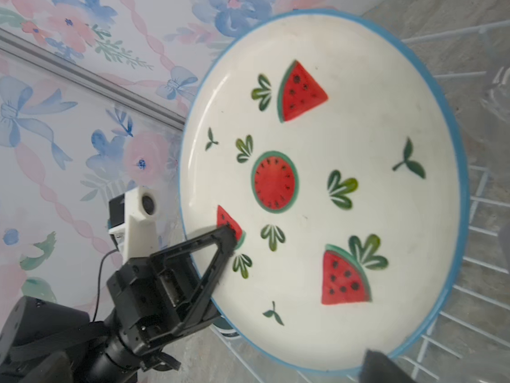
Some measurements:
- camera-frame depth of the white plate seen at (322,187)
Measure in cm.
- Around 18.0 cm.
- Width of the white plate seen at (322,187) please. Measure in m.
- Looks like 0.155 m.
